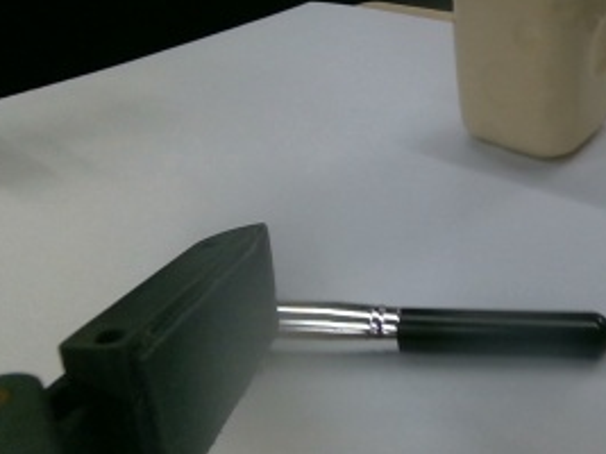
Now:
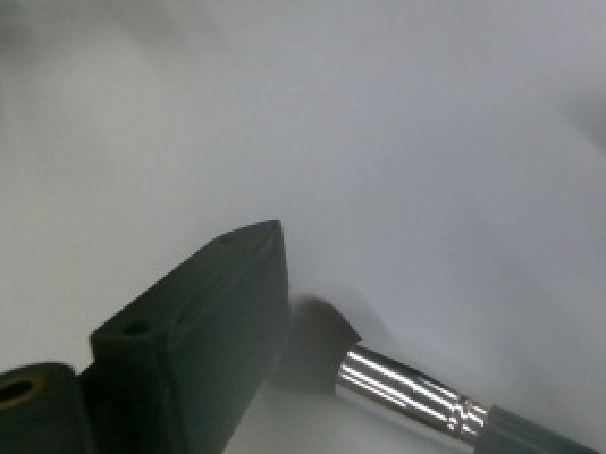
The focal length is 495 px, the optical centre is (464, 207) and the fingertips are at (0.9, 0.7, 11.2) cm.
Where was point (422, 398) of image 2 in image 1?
[345, 318]
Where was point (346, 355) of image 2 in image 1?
[277, 312]
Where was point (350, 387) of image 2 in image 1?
[288, 335]
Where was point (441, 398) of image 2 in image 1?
[359, 312]
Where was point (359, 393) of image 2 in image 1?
[296, 338]
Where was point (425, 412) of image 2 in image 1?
[351, 329]
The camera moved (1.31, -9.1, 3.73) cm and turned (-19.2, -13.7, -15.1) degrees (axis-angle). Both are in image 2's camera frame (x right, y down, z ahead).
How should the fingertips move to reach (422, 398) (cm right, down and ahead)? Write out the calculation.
Same point in image 1: (345, 318)
Lens distortion: small
Without the rotation = (345, 318) rotated by (19.2, 13.7, 15.1) degrees = (464, 132)
Shift in y = 132 − 398 = -266 px
Pixels from centre = 132 − 207 = -75 px
Depth = (focal length × move down − pixels from centre × move ahead) ÷ shift = (495 × (-9.1) − (-75) × 3.73) ÷ (-266) = (-4504.5 − (-279.75)) ÷ (-266) = -4224.75 ÷ (-266) = 15.9 cm
Right of the camera = (x − centre x) × depth ÷ focal length = (422 − 464) × 15.9 ÷ 495 = -1.3 cm
Down from the camera = (y − centre y) × depth ÷ focal length = (398 − 207) × 15.9 ÷ 495 = 6.1 cm
From the fingertips = (right, down, depth) − fingertips = (-1.3, 6.1, 15.9) − (0.9, 0.7, 11.2) = (-2.2, 5.4, 4.7) cm
If I closed now, would that point be between the fingertips? no
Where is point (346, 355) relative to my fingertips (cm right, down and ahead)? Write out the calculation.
Same point in image 1: (277, 312)
Lens distortion: small
Without the rotation = (277, 312) rotated by (19.2, 13.7, 15.1) degrees = (405, 110)
Shift in y = 110 − 355 = -245 px
Pixels from centre = 110 − 207 = -97 px
Depth = (focal length × move down − pixels from centre × move ahead) ÷ shift = (495 × (-9.1) − (-97) × 3.73) ÷ (-245) = (-4504.5 − (-361.81)) ÷ (-245) = -4142.69 ÷ (-245) = 16.9 cm
Right of the camera = (x − centre x) × depth ÷ focal length = (346 − 464) × 16.9 ÷ 495 = -4.0 cm
Down from the camera = (y − centre y) × depth ÷ focal length = (355 − 207) × 16.9 ÷ 495 = 5.1 cm
From the fingertips = (right, down, depth) − fingertips = (-4.0, 5.1, 16.9) − (0.9, 0.7, 11.2) = (-4.9, 4.4, 5.7) cm
If I closed now, would that point be between the fingertips? no
